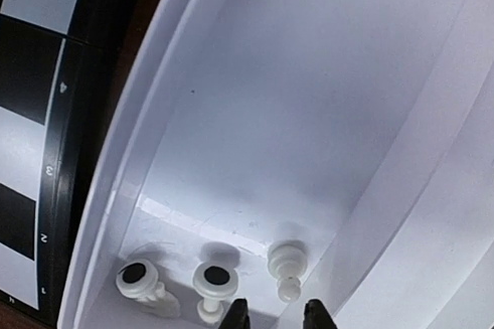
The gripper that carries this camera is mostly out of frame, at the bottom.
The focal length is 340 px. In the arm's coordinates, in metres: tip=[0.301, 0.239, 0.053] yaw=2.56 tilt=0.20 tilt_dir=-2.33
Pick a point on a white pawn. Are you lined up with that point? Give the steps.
White pawn: pixel (288, 261)
Going straight down, the gripper lands at: (273, 252)
Gap right in the picture ≈ 0.006 m
Gap up in the picture ≈ -0.003 m
Picture right, in the arm's axes = (cos(yaw), sin(yaw)) = (cos(2.56), sin(2.56)) = (-0.836, 0.549)
Picture up, in the arm's axes = (-sin(yaw), cos(yaw)) = (-0.549, -0.836)
Move = gap right × picture right + gap up × picture up = 0.006 × (-0.836, 0.549) + (-0.003) × (-0.549, -0.836) = (-0.003, 0.006) m
New position = tip + move = (0.301, 0.239) + (-0.003, 0.006) = (0.298, 0.245) m
Length of the move = √((-0.003)² + 0.006²) = 0.007 m
Lined up (within 0.02 m)? 0.007 < 0.02, so yes
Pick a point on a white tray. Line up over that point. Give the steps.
White tray: pixel (377, 106)
Going straight down, the gripper lands at: (273, 252)
Gap right in the picture ≈ 0.039 m
Gap up in the picture ≈ 0.057 m
Picture right, in the arm's axes = (cos(yaw), sin(yaw)) = (cos(2.56), sin(2.56)) = (-0.836, 0.549)
Picture up, in the arm's axes = (-sin(yaw), cos(yaw)) = (-0.549, -0.836)
Move = gap right × picture right + gap up × picture up = 0.039 × (-0.836, 0.549) + 0.057 × (-0.549, -0.836) = (-0.064, -0.026) m
New position = tip + move = (0.301, 0.239) + (-0.064, -0.026) = (0.237, 0.213) m
Length of the move = √((-0.064)² + (-0.026)²) = 0.069 m
Lined up before the move (within 0.02 m)? 0.069 ≥ 0.02, so no
